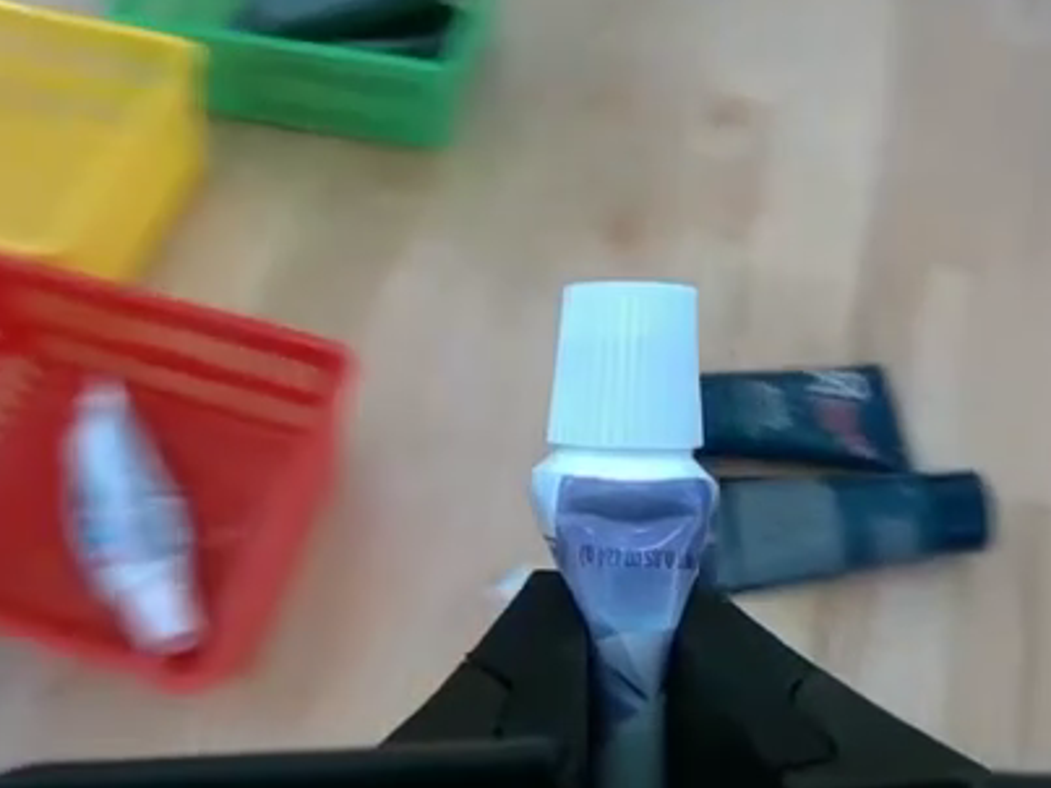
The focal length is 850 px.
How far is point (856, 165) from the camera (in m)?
0.376
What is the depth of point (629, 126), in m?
0.387
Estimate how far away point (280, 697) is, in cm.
27.5
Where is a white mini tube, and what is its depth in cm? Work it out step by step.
Pixel: (129, 520)
Edges: (74, 549), (179, 496)
Size in the image = √((179 − 74)² + (549 − 496)²) = 118 px
Real size ≈ 3.7 cm
Distance from the camera = focal length × real size ÷ size in the image = 850 × 3.7 ÷ 118 = 26.7 cm
